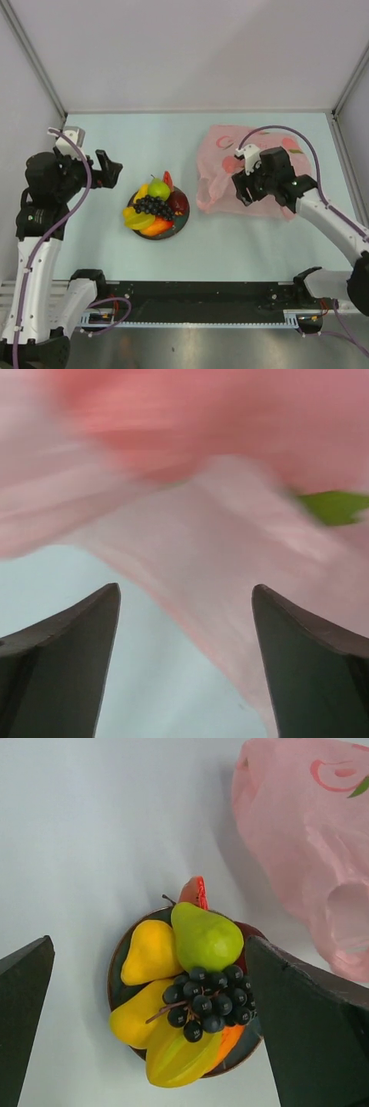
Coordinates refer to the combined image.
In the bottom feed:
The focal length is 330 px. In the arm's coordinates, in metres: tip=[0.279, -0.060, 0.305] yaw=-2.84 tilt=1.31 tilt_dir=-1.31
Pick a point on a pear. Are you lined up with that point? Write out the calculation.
Pear: pixel (208, 939)
Where the gripper would land, going straight down: (115, 1010)
Gap right in the image ≈ 0.087 m
Gap up in the image ≈ 0.062 m
Image right, in the arm's axes = (cos(yaw), sin(yaw)) = (cos(-2.84), sin(-2.84)) = (-0.955, -0.297)
Image up, in the arm's axes = (-sin(yaw), cos(yaw)) = (0.297, -0.955)
Move = gap right * image right + gap up * image up = 0.087 * (-0.955, -0.297) + 0.062 * (0.297, -0.955) = (-0.065, -0.085) m
Goal = tip + move = (0.279, -0.060) + (-0.065, -0.085) = (0.214, -0.145) m
Distance to move = sqrt((-0.065)^2 + (-0.085)^2) = 0.107 m
Lined up (within 0.02 m)? 0.107 >= 0.02, so no
